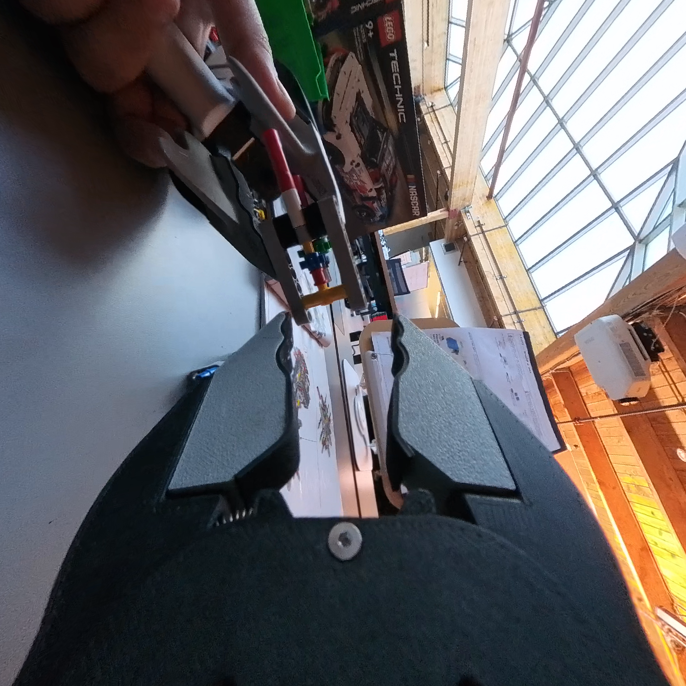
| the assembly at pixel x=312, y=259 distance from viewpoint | 15 centimetres. |
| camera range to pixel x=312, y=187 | 15 centimetres. |
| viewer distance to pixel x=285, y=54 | 38 centimetres. |
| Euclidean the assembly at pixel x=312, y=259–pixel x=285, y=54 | 42 centimetres. |
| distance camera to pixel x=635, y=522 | 415 centimetres. |
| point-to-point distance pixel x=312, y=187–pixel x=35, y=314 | 13 centimetres. |
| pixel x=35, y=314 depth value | 11 centimetres. |
